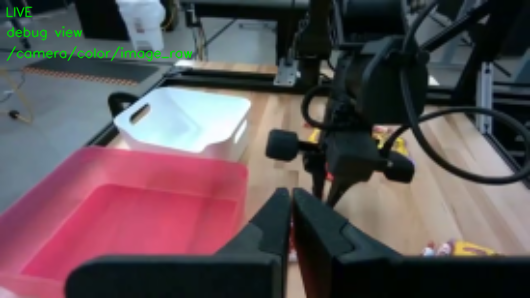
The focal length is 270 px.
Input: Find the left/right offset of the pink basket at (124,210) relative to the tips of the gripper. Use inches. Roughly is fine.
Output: The side offset from the fingertips to the pink basket at (124,210) works out to 8 inches left.
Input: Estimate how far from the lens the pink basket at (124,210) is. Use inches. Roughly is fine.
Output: Measured from the camera, the pink basket at (124,210) is 15 inches away.
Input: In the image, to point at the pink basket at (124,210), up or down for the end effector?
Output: For the jaws to point directly at the pink basket at (124,210), the camera frame direction is down.
